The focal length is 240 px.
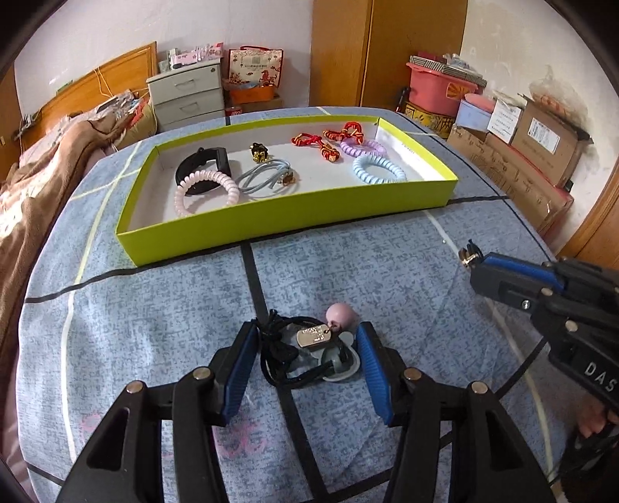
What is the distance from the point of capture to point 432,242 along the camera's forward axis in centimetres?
16.9

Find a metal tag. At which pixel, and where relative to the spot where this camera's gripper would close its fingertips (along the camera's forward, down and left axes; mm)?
[313, 336], offset (-19, -1, -4)

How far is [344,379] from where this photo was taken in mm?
109

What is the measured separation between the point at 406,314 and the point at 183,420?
0.13 metres

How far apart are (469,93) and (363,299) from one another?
114.8 centimetres

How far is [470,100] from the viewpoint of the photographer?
61.9 centimetres

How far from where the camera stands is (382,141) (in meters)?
0.27

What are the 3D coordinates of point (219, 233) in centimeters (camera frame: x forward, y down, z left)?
(14.5, -2.1, 5.5)

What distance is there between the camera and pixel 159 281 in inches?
5.39

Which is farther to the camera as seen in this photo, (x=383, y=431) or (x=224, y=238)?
(x=224, y=238)

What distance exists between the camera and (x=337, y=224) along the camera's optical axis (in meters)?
0.17

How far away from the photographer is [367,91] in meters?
0.83

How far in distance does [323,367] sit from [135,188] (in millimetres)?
196

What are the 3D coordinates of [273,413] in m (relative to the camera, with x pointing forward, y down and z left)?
(0.097, 0.070, 0.015)

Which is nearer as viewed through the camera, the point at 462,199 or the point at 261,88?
the point at 462,199

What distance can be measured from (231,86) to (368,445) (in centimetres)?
166.0

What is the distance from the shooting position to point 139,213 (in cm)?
15.6

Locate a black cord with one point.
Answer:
(278, 356)

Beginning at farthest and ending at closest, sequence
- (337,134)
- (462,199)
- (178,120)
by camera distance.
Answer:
(178,120)
(337,134)
(462,199)
